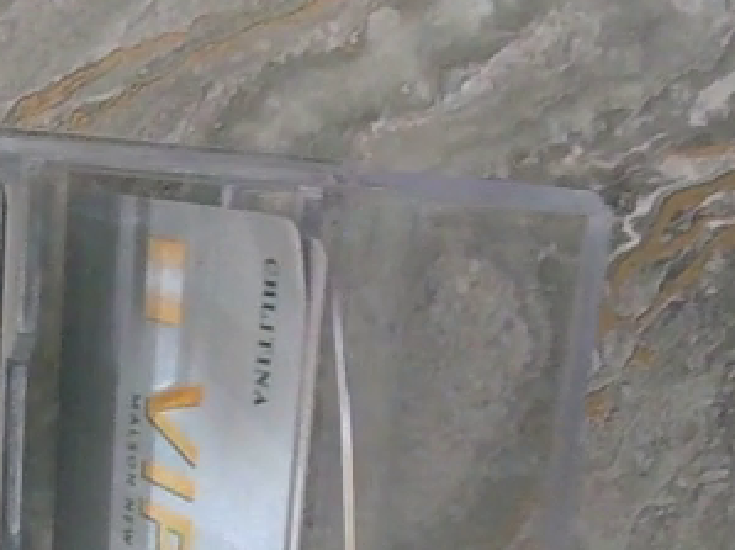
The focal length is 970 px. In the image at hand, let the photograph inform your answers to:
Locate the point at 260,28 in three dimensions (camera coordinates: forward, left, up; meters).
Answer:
(0.166, 0.018, 0.041)

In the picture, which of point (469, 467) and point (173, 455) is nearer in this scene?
point (173, 455)

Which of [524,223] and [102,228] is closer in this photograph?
[102,228]

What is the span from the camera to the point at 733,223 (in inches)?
7.11

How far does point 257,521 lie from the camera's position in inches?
4.46

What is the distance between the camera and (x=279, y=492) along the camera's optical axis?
0.368ft

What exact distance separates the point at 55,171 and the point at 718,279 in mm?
119

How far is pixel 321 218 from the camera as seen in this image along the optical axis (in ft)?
0.547

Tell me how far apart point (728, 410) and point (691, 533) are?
0.025 metres

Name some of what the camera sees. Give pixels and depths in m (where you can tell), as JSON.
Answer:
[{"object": "clear tray", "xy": [553, 250]}, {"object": "grey VIP card", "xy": [171, 472], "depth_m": 0.120}, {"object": "whitish credit card", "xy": [346, 472]}]

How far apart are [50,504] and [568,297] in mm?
97

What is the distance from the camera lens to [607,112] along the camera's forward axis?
0.176 m

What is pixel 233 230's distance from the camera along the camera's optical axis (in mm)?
114

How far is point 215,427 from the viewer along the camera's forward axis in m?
0.116

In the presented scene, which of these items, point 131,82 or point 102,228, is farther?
point 131,82

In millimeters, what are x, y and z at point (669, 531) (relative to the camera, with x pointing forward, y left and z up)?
(185, -59, -50)

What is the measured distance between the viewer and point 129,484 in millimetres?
124

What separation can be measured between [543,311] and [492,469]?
0.031 metres
